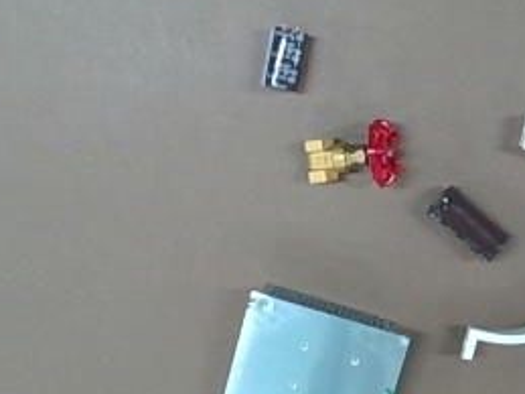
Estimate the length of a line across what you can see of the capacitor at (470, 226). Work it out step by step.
True span ≈ 6.8 cm
Endpoints: (435, 196), (501, 253)
Span in pixels = √((501 - 435)² + (253 - 196)²) = 87 px
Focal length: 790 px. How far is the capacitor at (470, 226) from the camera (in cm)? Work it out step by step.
Depth = focal length × true span / span in pixels = 790 × 6.8 / 87 = 61.7 cm
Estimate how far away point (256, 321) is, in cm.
62.1
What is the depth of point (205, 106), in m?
0.638
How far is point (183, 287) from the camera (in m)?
0.660
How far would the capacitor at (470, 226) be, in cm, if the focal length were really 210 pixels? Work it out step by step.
Depth = focal length × true span / span in pixels = 210 × 6.8 / 87 = 16.4 cm
